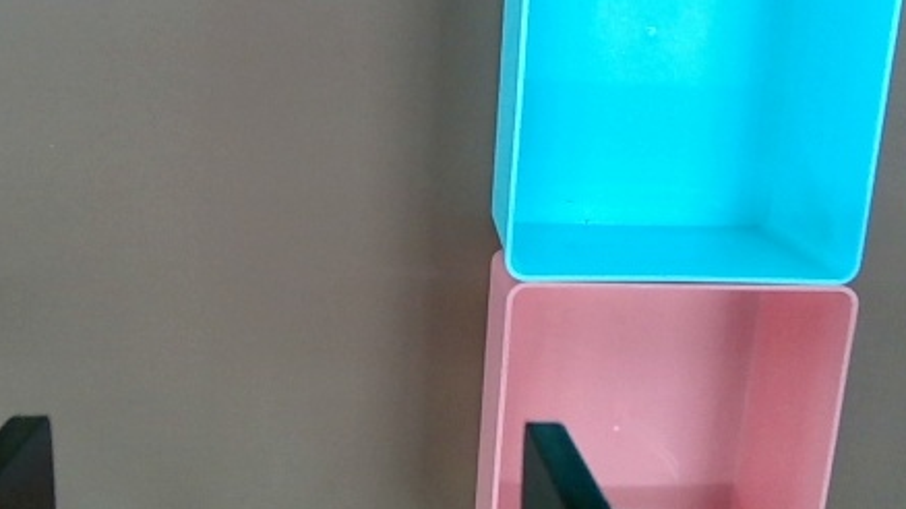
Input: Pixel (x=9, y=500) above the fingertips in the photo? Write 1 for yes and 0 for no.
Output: 0
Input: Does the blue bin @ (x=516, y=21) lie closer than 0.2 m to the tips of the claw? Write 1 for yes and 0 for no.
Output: 0
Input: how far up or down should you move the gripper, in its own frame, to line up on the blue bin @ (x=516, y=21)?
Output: up 0.100 m
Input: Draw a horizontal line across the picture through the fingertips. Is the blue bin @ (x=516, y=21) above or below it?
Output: above
